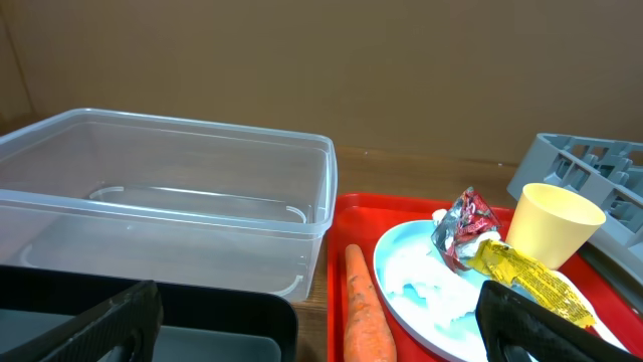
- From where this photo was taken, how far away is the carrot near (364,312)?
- 258 millimeters
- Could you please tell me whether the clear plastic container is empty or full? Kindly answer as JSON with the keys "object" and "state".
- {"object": "clear plastic container", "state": "empty"}
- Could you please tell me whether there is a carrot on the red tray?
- Yes, there is.
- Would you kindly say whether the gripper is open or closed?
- Open
